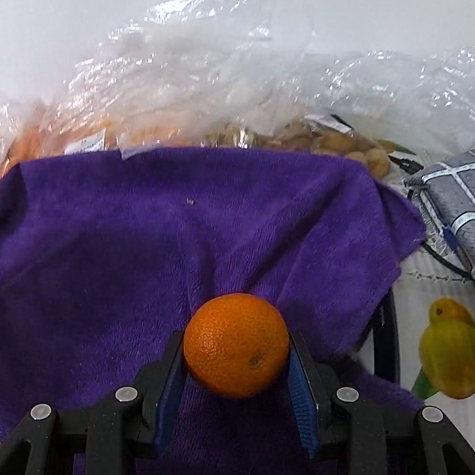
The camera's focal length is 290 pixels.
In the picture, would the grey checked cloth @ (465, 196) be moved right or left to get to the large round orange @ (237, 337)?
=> left
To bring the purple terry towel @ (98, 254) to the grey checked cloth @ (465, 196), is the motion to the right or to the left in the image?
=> right
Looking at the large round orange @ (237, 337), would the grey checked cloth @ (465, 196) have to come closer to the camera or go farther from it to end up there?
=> closer
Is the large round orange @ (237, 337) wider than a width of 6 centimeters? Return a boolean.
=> false
